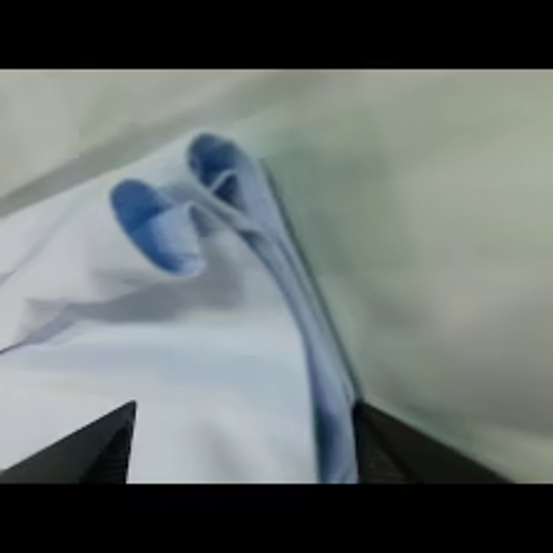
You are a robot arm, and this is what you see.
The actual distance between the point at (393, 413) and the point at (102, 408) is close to 166 mm.
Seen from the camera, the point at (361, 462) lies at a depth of 187 mm.
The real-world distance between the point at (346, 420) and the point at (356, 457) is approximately 13 mm.
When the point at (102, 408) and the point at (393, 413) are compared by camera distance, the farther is the point at (102, 408).
